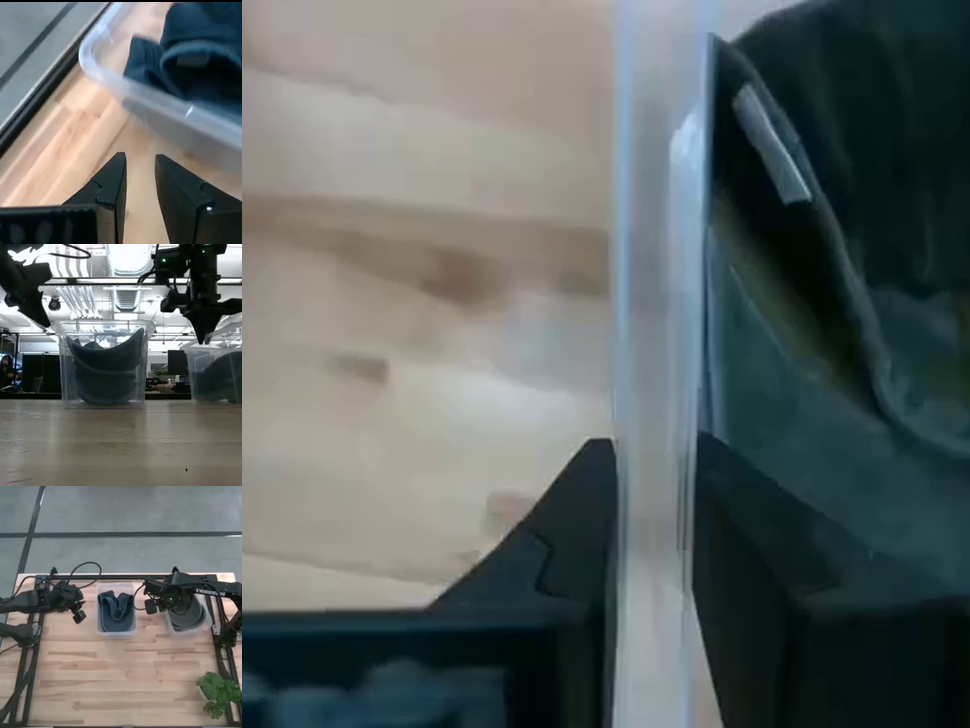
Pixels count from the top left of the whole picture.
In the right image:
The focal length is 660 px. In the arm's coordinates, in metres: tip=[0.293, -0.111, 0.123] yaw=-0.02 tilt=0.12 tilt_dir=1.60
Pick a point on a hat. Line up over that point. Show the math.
Hat: at (924, 304)
Spot straight below the gripper: (631, 328)
Offset right in the image ≈ 0.104 m
Offset up in the image ≈ 0.010 m
Image right, in the arm's axes = (cos(yaw), sin(yaw)) = (cos(-0.02), sin(-0.02)) = (1.000, -0.020)
Image up, in the arm's axes = (-sin(yaw), cos(yaw)) = (0.020, 1.000)
Move = offset right × image right + offset up × image up = 0.104 × (1.000, -0.020) + 0.010 × (0.020, 1.000) = (0.104, 0.008) m
New position = tip + move = (0.293, -0.111) + (0.104, 0.008) = (0.397, -0.103) m
Length of the move = √(0.104² + 0.008²) = 0.104 m
Lined up already (within 0.02 m)? 0.104 ≥ 0.02, so no
